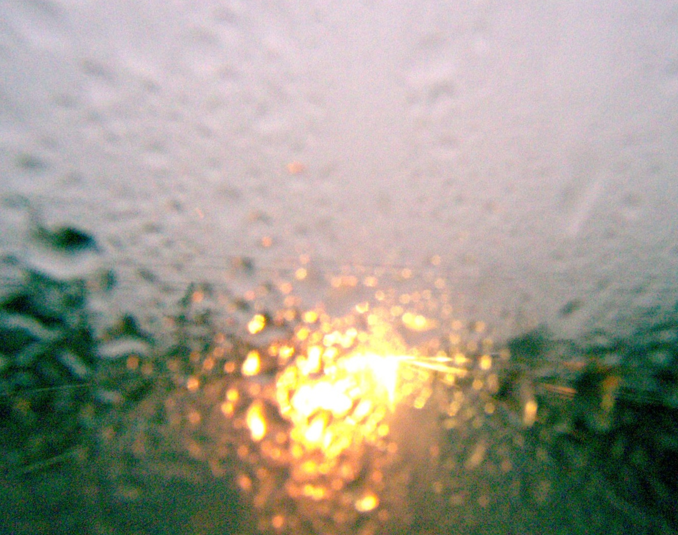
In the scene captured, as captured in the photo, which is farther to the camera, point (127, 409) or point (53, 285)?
point (53, 285)

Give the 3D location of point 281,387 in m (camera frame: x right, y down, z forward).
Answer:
(-2.83, 6.04, 22.61)

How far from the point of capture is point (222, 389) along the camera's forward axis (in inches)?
867

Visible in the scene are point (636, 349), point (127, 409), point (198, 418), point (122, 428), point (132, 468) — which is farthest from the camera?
point (636, 349)

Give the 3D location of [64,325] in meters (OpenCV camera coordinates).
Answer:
(-11.06, 2.52, 19.66)

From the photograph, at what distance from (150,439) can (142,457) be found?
6.12ft

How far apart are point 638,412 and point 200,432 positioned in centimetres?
857

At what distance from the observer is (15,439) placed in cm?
1012

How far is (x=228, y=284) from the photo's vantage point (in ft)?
141

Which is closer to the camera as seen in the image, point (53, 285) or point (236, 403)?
point (236, 403)

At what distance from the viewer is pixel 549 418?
9.07 meters

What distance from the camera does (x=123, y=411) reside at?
14652mm

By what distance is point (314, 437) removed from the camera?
880 cm

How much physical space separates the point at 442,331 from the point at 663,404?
569cm

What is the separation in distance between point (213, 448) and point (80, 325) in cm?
1458

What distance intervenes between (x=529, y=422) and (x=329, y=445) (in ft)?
15.5

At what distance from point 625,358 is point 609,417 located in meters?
35.9

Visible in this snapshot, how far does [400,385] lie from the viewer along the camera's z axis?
20.7ft

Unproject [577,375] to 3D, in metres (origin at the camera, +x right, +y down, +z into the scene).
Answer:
(4.76, 2.13, 8.62)

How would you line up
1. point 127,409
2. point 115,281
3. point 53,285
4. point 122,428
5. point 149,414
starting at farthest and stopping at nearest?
point 115,281
point 53,285
point 127,409
point 149,414
point 122,428

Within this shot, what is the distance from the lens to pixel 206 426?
10.9 metres

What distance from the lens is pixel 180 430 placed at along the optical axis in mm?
10344
